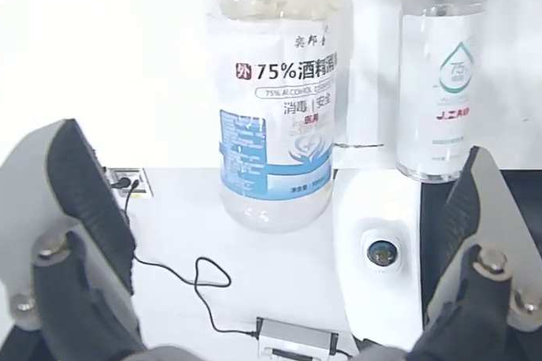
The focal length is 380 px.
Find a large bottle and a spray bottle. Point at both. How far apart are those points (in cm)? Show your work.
Large bottle: pixel (280, 92), depth ≈ 16.8 cm
Spray bottle: pixel (439, 82), depth ≈ 17.5 cm
Offset across the image ≈ 7.5 cm
Depth offset = 17.5 - 16.8 = 0.7 cm
Distance = sqrt(offset across the image^2 + depth offset^2) = sqrt(7.5^2 + 0.7^2) = 7.5 cm
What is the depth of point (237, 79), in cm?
16.8
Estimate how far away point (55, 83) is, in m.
0.271
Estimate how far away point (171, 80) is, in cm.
25.1
